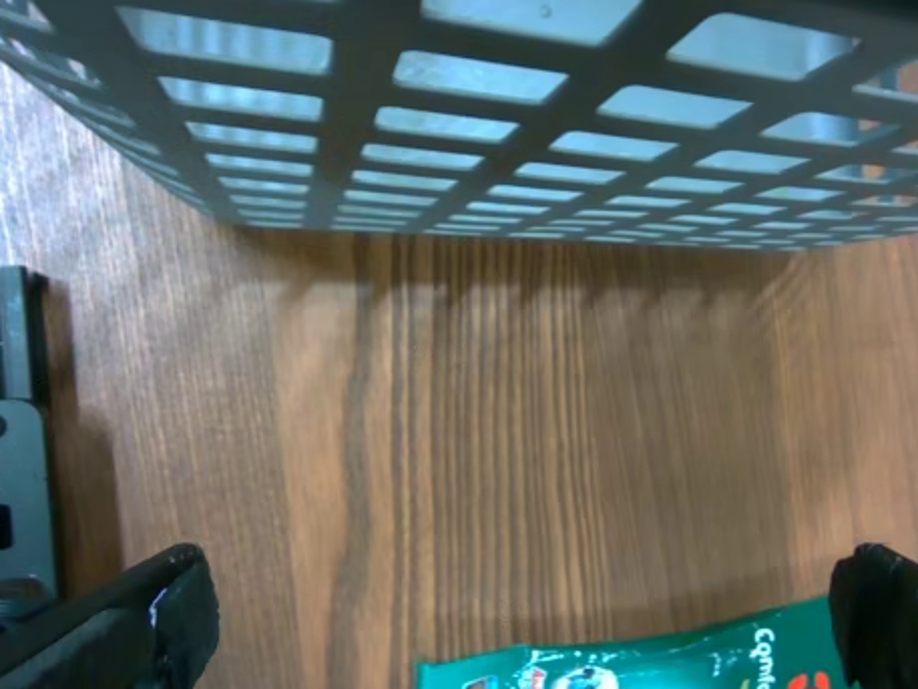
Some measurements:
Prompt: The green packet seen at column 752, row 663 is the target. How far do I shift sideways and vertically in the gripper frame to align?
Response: right by 11.7 centimeters and down by 22.8 centimeters

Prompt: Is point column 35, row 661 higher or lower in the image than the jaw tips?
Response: lower

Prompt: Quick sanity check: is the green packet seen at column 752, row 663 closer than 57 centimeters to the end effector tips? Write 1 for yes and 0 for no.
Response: 1

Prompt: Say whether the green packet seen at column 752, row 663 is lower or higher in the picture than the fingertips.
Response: lower

